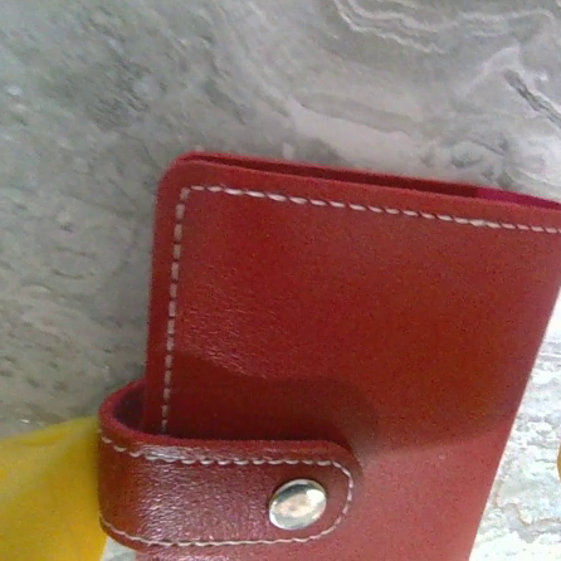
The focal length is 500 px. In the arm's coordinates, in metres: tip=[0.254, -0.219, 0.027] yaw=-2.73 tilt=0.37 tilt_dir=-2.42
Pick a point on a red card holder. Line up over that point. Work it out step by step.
Red card holder: at (347, 322)
Going straight down, the gripper lands at: (342, 445)
Gap right in the image ≈ -0.001 m
Gap up in the image ≈ 0.029 m
Image right, in the arm's axes = (cos(yaw), sin(yaw)) = (cos(-2.73), sin(-2.73)) = (-0.916, -0.400)
Image up, in the arm's axes = (-sin(yaw), cos(yaw)) = (0.400, -0.916)
Move = gap right × image right + gap up × image up = -0.001 × (-0.916, -0.400) + 0.029 × (0.400, -0.916) = (0.013, -0.026) m
Target = tip + move = (0.254, -0.219) + (0.013, -0.026) = (0.267, -0.245) m
Distance to move = √(0.013² + (-0.026)²) = 0.029 m
Lined up before the move (within 0.02 m)? 0.029 ≥ 0.02, so no
